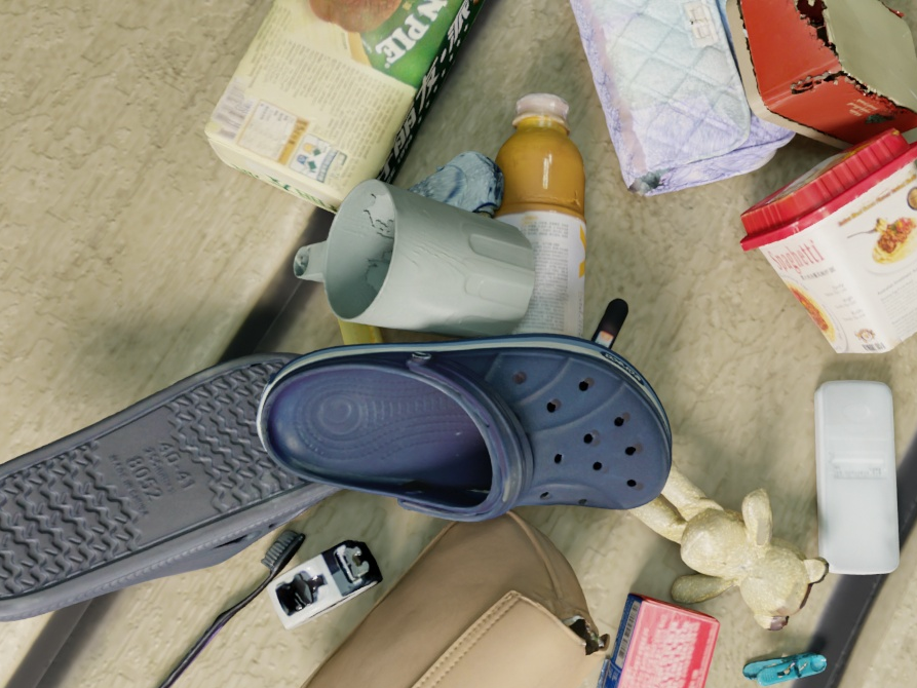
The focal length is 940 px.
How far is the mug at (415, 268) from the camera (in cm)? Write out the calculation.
Edge pixels: (298, 250), (519, 324)
Actual size ≈ 14.6 cm
Size in the image = √((519 - 298)² + (324 - 250)²) = 233 px
Distance from the camera = focal length × actual size / size in the image = 940 × 14.6 / 233 = 58.9 cm
